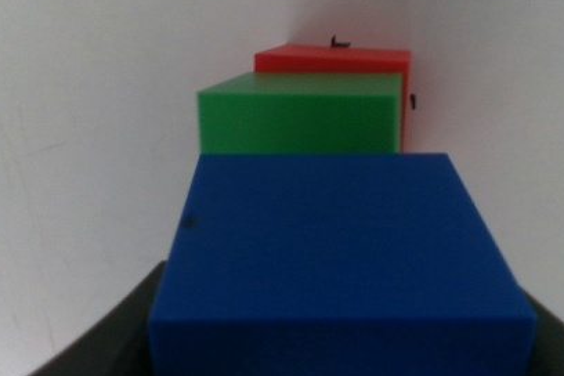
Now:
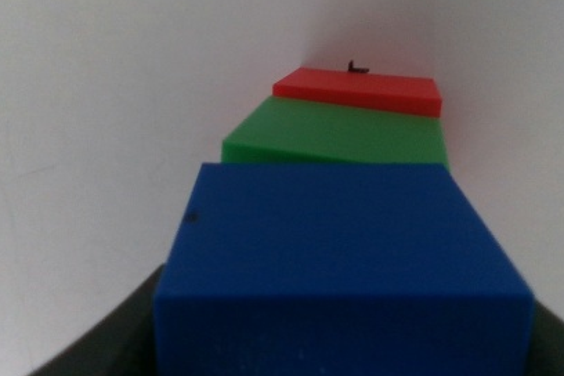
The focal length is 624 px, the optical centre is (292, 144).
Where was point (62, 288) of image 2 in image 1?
[75, 257]
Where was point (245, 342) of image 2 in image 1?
moved
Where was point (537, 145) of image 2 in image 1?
[510, 109]
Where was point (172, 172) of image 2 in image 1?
[172, 145]
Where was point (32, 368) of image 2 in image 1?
[50, 334]
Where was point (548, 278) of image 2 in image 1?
[526, 236]
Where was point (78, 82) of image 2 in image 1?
[83, 64]
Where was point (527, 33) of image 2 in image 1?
[496, 3]
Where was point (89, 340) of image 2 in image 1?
on the gripper
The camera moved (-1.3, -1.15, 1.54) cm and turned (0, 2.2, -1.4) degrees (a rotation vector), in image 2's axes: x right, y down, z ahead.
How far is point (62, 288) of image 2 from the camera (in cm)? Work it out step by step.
In image 1: (75, 257)
Lens distortion: small
Corrected for the turn = (75, 257) rotated by (0, -2.2, 1.4) degrees = (45, 253)
Shift in y = 253 - 288 = -35 px
Pixels from centre = 253 - 144 = 109 px
Depth = (focal length × move down - pixels from centre × move ahead) / shift = (624 × (-1.15) - 109 × 1.54) / (-35) = (-717.6 - 167.86) / (-35) = -885.46 / (-35) = 25.3 cm
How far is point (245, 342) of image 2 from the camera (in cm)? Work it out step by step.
In image 1: it moved, so can't triangulate
Depth by eye ≈ 8.8 cm
